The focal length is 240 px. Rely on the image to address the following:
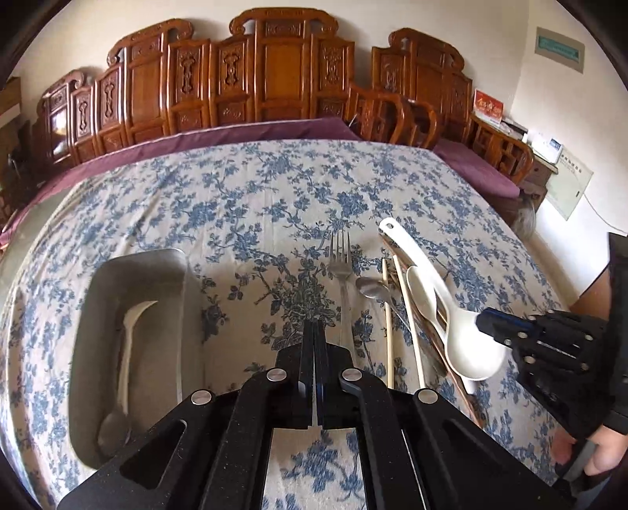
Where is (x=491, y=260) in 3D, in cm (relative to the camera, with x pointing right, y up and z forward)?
(28.8, 1.1, 31.3)

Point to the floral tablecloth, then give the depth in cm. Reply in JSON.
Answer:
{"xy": [243, 204], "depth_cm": 34.6}

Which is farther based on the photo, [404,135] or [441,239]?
[404,135]

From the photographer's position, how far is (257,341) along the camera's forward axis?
0.212 m

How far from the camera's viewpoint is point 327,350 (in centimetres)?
9.7

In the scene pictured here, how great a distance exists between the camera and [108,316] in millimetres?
187

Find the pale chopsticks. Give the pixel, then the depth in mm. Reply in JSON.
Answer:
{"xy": [389, 334], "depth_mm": 222}

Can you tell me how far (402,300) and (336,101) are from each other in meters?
1.127

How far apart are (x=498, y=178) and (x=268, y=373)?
1.213 m

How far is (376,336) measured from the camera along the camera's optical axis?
224 mm

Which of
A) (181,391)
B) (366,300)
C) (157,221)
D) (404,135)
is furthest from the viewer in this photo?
(404,135)

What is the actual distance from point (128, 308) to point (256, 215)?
0.211m

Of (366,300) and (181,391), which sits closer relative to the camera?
(181,391)

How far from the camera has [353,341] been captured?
21.9 cm

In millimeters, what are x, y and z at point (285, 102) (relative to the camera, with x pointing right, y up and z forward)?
(-133, 786, 958)

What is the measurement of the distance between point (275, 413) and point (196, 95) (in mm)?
1280

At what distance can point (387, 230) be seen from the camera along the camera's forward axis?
0.211 metres

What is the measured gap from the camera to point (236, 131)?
2.864 ft

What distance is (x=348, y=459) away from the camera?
0.482ft
